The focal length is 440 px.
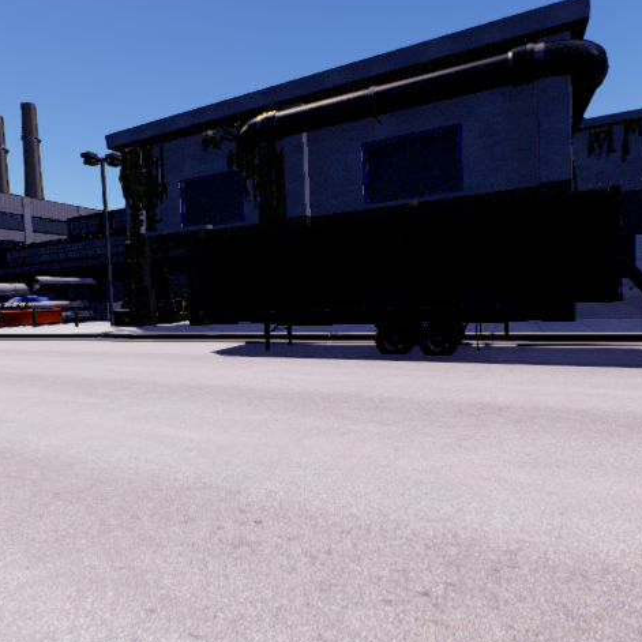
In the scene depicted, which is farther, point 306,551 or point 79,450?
point 79,450

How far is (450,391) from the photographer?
733 centimetres

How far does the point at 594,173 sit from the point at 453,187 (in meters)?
31.8

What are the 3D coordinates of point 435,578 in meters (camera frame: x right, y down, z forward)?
(0.65, 1.50, 2.67)

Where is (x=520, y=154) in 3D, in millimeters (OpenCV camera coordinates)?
(7252, -6189, 16827)

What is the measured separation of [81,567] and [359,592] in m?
1.77

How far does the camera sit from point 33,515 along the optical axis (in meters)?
3.36

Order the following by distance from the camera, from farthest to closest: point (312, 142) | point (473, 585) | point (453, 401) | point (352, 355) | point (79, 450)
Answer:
point (312, 142) → point (352, 355) → point (453, 401) → point (79, 450) → point (473, 585)

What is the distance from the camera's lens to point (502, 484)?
3.92m

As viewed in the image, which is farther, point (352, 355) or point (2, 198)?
point (2, 198)

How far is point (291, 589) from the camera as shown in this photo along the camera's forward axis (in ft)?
8.37

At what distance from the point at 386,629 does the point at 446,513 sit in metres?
1.31

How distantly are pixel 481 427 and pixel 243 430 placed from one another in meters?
2.90

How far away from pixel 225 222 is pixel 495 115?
1266cm

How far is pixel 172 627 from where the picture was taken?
224cm

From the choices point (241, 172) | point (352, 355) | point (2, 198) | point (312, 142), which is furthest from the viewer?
point (2, 198)

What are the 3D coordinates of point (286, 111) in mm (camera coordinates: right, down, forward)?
(-1528, -8983, 18330)

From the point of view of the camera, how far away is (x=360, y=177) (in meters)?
19.0

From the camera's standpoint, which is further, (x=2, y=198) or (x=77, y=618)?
(x=2, y=198)

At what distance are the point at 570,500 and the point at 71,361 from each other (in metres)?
12.7

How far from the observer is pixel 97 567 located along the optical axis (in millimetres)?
2718

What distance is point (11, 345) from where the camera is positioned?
1803 cm

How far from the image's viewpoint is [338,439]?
511 centimetres
